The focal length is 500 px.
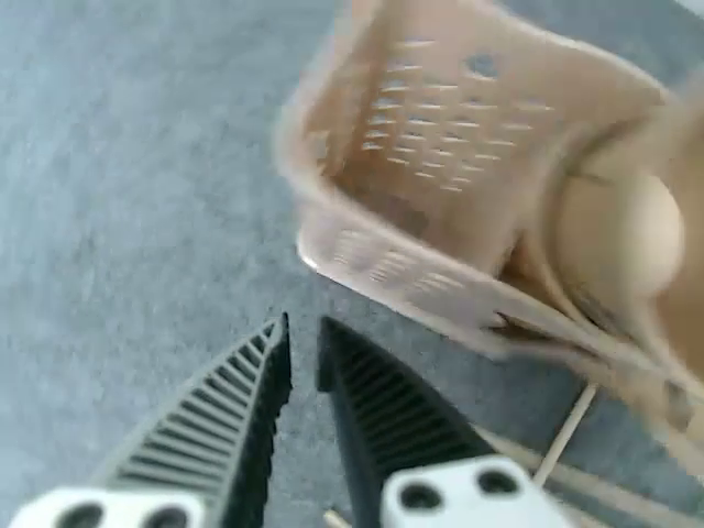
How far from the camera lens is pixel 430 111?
21.3cm

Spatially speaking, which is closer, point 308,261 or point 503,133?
point 503,133

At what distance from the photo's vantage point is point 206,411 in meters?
0.09

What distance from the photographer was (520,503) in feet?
0.24

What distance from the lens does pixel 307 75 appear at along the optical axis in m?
0.29

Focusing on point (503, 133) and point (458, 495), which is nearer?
point (458, 495)

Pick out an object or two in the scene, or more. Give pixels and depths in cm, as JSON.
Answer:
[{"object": "basket", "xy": [439, 164], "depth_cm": 24.8}]

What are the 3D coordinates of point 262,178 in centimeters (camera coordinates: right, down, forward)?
(-4.9, -5.0, 28.0)

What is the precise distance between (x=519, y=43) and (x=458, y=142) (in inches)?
2.64

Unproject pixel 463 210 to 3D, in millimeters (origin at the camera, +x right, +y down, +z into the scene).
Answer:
(61, -30, 266)

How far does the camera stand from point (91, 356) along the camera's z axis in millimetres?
265

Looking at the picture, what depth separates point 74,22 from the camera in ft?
0.92

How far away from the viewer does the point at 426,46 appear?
0.18 meters

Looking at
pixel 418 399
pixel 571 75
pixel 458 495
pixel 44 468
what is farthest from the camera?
pixel 44 468

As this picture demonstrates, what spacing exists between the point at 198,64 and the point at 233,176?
0.224ft

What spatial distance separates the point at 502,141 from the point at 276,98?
0.448ft

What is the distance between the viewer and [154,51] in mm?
282

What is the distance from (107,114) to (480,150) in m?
0.20
